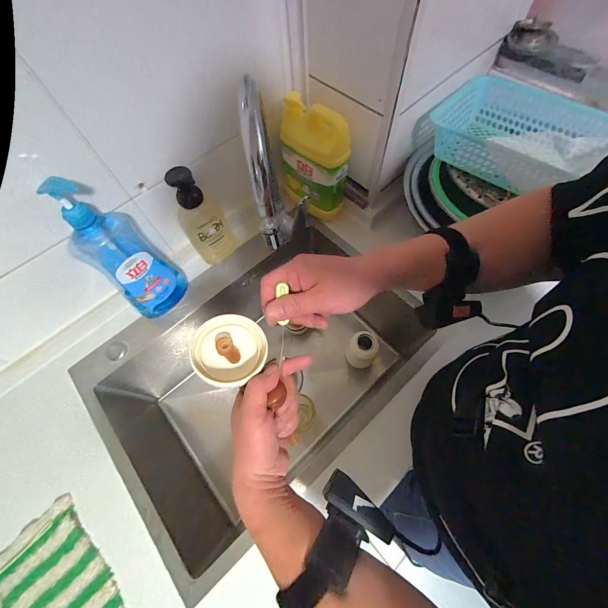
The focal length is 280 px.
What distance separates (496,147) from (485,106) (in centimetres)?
20.2

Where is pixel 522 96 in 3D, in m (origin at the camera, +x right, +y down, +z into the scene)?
(0.412, -0.390, 0.532)

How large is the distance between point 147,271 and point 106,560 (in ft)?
1.438

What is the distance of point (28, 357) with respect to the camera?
52.6cm

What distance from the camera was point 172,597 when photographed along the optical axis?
40.3 cm

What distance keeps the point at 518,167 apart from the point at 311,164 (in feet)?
1.111

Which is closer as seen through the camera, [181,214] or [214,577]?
[214,577]

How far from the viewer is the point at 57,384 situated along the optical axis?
1.775 feet

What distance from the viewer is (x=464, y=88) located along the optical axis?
0.515 meters

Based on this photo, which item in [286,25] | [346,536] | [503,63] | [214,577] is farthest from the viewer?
[503,63]

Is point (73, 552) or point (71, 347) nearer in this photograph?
point (73, 552)

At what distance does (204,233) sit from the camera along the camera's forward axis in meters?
0.550

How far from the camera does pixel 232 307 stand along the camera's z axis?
65.4 centimetres

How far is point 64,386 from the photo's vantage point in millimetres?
543

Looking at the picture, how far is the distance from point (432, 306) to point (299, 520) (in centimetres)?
25.1

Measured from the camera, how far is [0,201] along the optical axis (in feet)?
1.311

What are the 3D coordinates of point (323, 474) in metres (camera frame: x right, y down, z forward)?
(0.030, 0.268, 0.443)

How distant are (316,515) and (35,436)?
1.807 ft

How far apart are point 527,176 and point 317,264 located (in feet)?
1.312

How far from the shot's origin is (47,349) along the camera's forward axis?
0.543 metres

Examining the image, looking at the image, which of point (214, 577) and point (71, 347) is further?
point (71, 347)

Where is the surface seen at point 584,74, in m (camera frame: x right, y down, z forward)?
(0.493, -0.404, 0.498)

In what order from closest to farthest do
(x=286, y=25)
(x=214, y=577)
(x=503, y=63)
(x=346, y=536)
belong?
1. (x=346, y=536)
2. (x=214, y=577)
3. (x=286, y=25)
4. (x=503, y=63)
